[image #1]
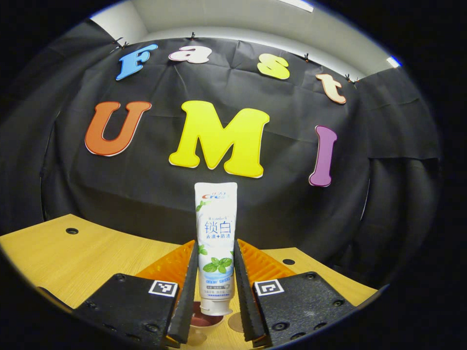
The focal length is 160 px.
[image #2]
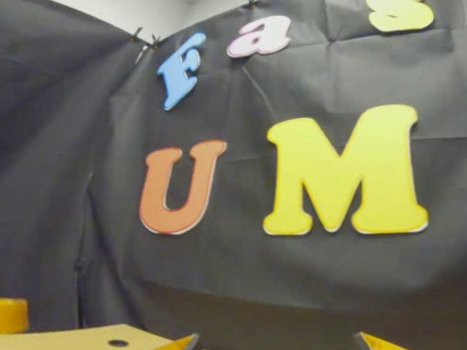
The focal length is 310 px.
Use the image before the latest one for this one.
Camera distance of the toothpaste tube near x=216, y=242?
11.7 centimeters.

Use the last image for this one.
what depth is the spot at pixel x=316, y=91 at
70.5 centimeters.

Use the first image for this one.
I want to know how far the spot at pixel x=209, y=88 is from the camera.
54.2 centimeters.

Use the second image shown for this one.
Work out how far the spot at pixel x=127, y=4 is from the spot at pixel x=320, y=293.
198.0 centimeters.

